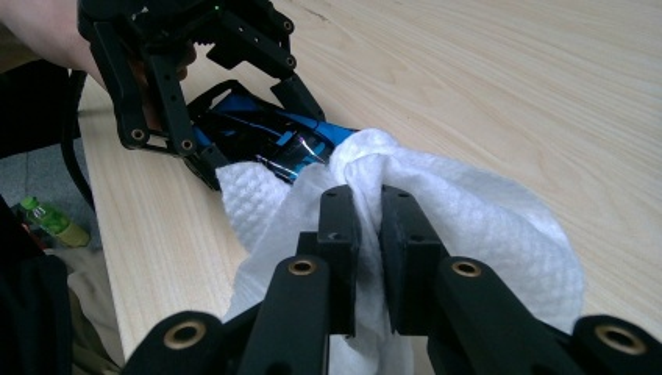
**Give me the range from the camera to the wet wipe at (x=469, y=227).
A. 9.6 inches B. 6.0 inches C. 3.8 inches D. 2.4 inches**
C. 3.8 inches

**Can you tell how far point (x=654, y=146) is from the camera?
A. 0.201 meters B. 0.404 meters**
A. 0.201 meters

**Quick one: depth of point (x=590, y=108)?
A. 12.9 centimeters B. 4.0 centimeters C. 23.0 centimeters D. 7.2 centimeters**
C. 23.0 centimeters

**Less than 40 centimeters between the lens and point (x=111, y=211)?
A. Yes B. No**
A. Yes

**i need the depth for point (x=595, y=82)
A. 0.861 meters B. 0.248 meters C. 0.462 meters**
B. 0.248 meters

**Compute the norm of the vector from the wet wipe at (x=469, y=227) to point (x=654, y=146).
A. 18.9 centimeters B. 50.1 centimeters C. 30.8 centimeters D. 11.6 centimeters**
A. 18.9 centimeters

